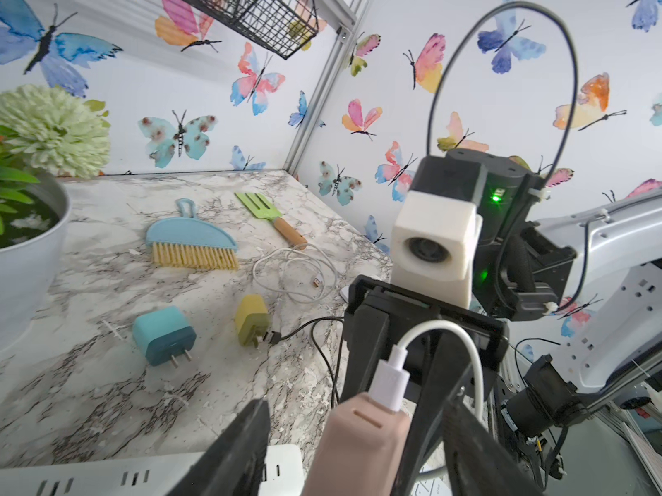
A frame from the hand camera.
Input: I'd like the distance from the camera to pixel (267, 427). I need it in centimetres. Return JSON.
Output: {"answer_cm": 8.8}
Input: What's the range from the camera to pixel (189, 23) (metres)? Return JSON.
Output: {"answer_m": 0.461}
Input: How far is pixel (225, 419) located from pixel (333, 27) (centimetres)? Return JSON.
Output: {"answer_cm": 82.1}
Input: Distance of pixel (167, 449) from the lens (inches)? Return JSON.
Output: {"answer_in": 9.9}
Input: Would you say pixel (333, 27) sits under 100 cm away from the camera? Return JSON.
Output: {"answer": true}
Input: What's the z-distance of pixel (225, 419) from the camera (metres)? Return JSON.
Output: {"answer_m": 0.287}
